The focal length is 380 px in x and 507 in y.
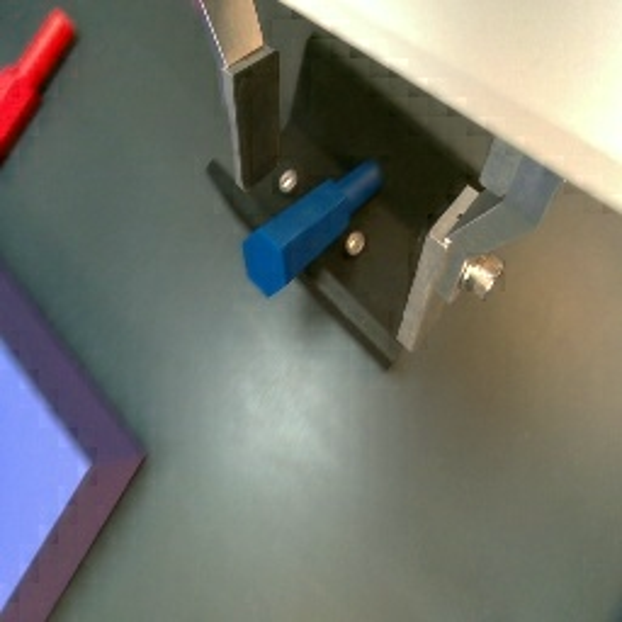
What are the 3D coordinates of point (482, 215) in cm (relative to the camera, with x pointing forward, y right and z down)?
(9.8, 4.6, -1.9)

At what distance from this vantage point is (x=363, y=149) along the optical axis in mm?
219

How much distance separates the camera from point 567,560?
0.193 metres

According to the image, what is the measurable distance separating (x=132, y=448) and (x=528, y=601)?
0.223 meters

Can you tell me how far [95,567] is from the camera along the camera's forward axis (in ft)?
0.737

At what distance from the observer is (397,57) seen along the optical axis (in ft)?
0.249

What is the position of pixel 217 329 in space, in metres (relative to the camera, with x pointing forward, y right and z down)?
(0.236, -0.053, 0.007)

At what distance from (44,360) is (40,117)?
0.492 ft

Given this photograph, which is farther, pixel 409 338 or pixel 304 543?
pixel 304 543

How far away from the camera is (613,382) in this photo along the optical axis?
0.662ft

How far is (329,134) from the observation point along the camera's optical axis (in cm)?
22.8

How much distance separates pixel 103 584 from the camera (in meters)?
0.223

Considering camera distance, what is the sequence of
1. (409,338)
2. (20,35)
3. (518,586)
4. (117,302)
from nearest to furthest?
(409,338), (518,586), (117,302), (20,35)

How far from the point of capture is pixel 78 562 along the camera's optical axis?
8.61 inches

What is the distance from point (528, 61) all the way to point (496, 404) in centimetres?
17.5

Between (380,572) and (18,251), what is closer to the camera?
(380,572)

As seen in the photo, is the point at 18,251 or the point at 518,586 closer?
the point at 518,586

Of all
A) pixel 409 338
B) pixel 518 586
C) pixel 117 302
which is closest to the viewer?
pixel 409 338

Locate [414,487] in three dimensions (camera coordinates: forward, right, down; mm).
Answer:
(208, 61, 71)

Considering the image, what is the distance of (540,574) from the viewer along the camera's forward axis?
19.3 cm

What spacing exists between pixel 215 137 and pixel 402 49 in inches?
7.98

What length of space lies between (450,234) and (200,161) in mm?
194

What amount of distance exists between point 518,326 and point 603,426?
5.6 cm
